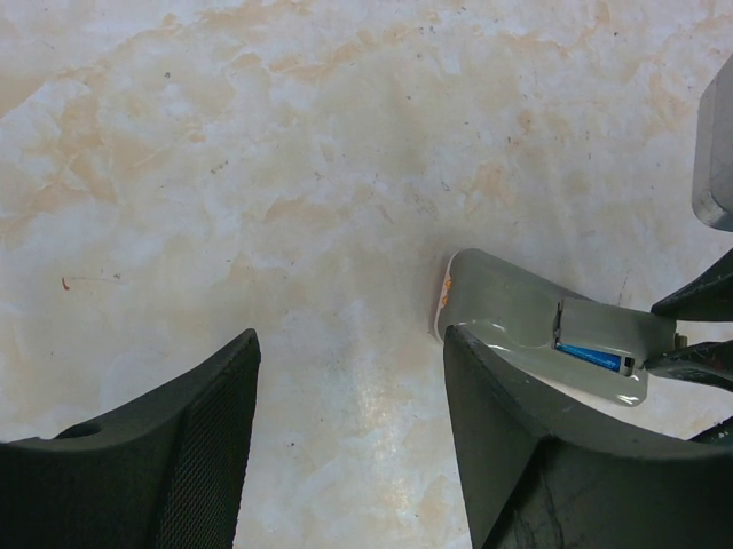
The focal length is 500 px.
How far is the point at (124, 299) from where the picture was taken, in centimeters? 19.0
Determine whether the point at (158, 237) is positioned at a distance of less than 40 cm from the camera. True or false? true
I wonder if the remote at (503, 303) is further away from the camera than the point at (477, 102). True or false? false
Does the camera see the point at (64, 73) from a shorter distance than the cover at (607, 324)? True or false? true
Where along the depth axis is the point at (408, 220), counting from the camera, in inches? 9.7
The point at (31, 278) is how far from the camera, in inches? 7.0
